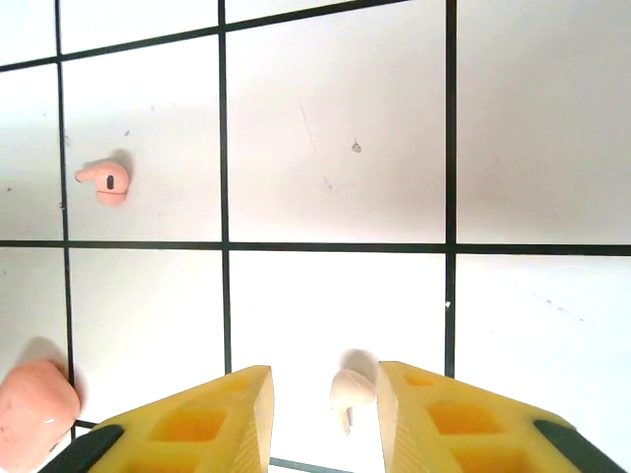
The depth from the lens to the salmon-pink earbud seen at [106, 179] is 18.6 cm.
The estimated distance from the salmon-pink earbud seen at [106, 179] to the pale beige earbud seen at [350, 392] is 15.0 cm.
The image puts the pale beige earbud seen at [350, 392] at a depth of 16.6 cm.
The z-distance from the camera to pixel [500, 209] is 14.6 cm.
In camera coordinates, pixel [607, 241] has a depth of 13.6 cm.
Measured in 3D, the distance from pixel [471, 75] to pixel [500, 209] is 5.2 cm.
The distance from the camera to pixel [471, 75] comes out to 14.7 cm.
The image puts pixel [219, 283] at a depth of 18.4 cm.
